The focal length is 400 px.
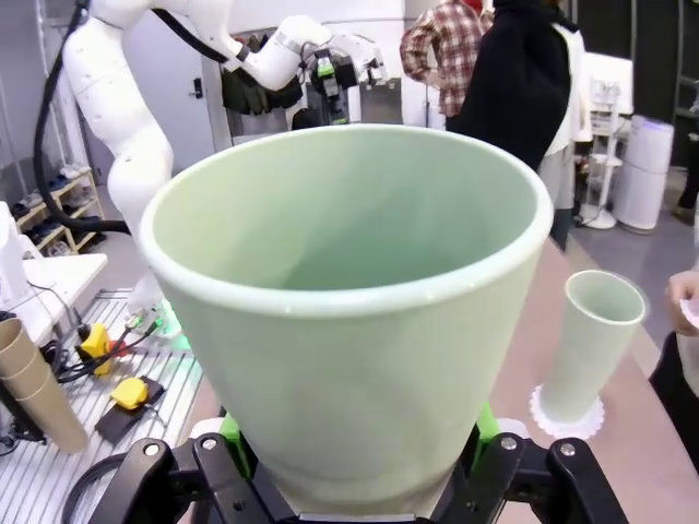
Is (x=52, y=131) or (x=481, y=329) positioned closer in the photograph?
(x=481, y=329)

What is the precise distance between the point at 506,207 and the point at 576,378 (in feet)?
1.098

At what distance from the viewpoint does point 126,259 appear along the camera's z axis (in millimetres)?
2626

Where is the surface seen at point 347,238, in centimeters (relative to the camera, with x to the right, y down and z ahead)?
(-0.1, -1.1, 12.7)

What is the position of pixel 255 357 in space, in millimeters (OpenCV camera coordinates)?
(-15, 13, 61)

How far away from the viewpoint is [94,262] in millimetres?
956

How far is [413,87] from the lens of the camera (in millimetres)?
3688

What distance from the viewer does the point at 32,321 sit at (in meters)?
0.738

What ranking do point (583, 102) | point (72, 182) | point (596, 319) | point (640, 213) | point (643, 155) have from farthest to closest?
point (72, 182) → point (640, 213) → point (643, 155) → point (583, 102) → point (596, 319)

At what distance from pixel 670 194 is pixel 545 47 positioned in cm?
304.2

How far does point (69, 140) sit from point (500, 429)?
441.4 cm

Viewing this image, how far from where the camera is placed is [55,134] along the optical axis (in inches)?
105.90

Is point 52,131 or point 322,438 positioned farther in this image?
point 52,131

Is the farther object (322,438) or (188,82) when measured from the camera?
(188,82)

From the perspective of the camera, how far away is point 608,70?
6.880ft

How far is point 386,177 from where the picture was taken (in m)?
0.116

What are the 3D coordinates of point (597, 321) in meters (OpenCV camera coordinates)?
(0.213, 0.041, 0.291)

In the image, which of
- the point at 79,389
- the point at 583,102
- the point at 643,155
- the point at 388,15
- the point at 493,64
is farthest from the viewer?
the point at 388,15

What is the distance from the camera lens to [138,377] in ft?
2.211

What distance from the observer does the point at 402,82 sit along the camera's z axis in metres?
3.662

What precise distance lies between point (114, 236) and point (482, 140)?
300.0cm

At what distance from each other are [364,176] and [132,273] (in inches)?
109.44

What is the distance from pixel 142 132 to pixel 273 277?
2.000 feet
